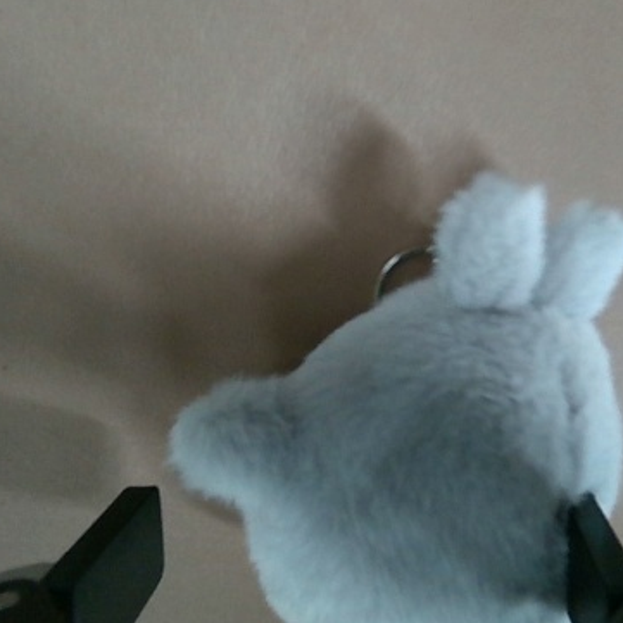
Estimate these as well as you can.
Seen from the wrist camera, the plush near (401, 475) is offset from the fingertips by 0.011 meters right.
